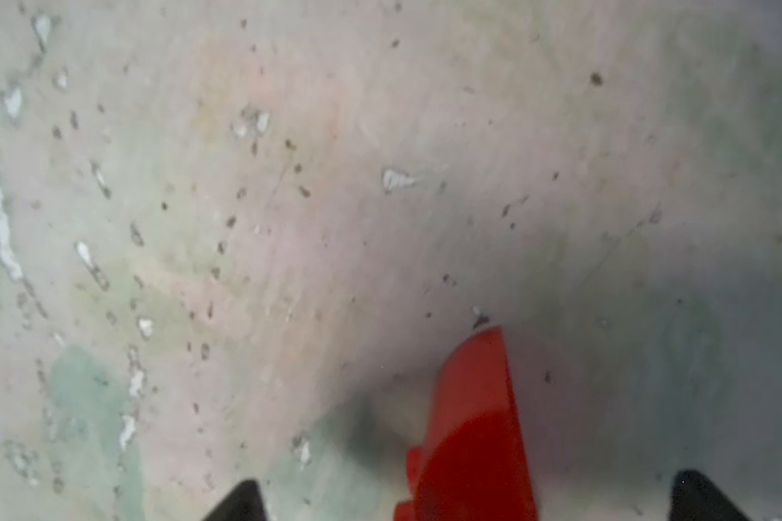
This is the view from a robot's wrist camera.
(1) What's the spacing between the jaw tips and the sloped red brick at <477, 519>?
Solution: 0.5 inches
